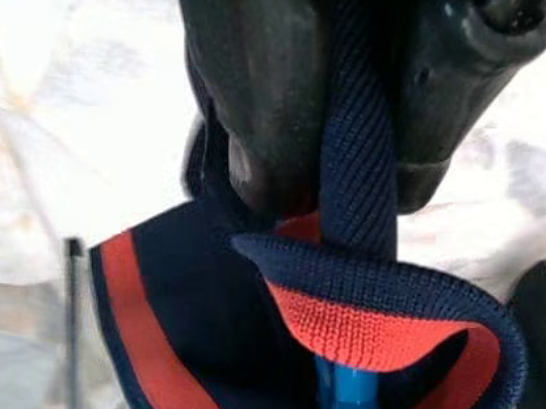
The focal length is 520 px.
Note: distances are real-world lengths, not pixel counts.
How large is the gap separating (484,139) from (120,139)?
2.016 ft

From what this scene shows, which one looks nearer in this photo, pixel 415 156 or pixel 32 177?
pixel 415 156

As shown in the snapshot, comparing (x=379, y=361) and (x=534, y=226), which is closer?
(x=379, y=361)

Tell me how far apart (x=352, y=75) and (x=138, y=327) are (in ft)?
0.319

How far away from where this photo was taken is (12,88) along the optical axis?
2.769ft

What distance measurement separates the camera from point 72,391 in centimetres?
85.6

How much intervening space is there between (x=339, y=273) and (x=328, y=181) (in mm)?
11

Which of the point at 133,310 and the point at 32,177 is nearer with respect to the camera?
the point at 133,310

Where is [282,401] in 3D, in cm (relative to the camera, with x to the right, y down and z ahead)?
(0.2, 4.6, 11.8)

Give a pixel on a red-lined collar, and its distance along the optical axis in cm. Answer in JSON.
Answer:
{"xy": [343, 320], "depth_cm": 6.6}

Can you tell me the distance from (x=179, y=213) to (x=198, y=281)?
0.88 inches

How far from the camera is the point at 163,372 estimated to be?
12.6cm

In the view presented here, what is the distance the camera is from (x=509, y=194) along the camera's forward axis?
0.949 metres

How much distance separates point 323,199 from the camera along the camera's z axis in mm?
65

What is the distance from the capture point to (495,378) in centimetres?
8.0

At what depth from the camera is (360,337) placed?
0.220 feet

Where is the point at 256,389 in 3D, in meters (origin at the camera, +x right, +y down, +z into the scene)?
(-0.004, 0.044, 0.121)

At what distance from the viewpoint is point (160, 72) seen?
0.823 metres
